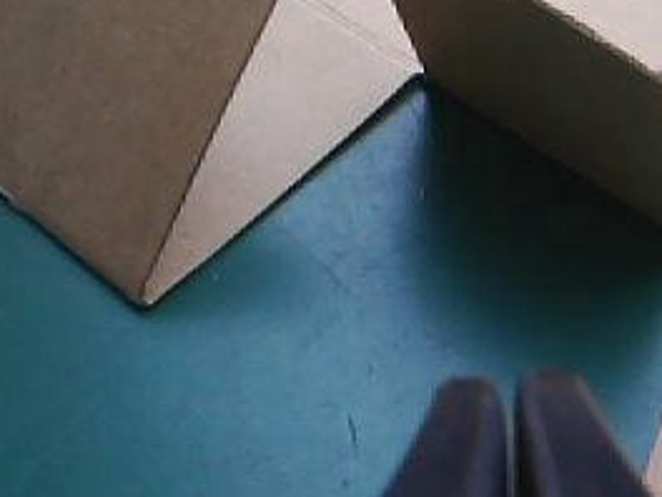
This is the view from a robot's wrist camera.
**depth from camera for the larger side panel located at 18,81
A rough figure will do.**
Estimated at 34cm.

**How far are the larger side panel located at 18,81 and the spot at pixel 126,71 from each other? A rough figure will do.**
About 4cm.

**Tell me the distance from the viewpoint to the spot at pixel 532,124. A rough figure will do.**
About 33cm from the camera.

